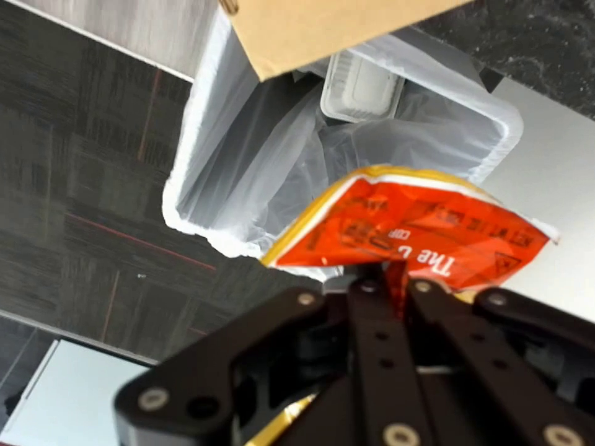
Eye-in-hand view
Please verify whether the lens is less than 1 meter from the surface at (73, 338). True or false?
False
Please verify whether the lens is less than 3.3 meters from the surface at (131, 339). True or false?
True
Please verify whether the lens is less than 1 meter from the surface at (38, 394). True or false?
False
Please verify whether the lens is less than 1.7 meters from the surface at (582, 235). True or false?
True
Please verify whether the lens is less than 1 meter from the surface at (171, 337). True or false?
False
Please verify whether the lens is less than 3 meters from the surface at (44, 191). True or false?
True
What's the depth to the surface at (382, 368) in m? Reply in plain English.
The surface at (382, 368) sits about 0.09 meters away.
